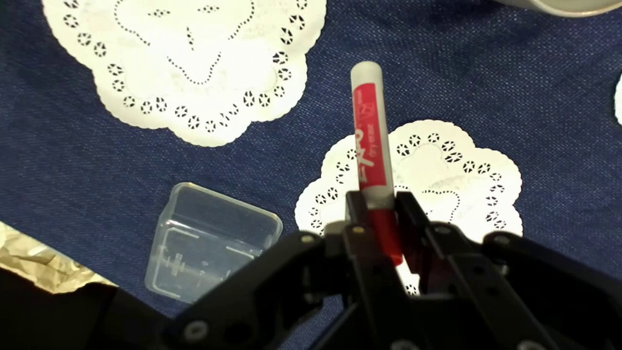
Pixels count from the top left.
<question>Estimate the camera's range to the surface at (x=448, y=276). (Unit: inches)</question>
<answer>around 4.1 in</answer>
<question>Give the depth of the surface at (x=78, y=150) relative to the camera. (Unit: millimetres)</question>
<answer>around 385 mm</answer>
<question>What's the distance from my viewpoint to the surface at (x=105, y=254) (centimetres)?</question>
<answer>around 45.4 cm</answer>
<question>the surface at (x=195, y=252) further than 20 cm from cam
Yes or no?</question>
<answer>yes</answer>
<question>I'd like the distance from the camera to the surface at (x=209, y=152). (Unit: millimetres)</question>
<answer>around 377 mm</answer>
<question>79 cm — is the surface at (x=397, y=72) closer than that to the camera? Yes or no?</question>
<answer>yes</answer>
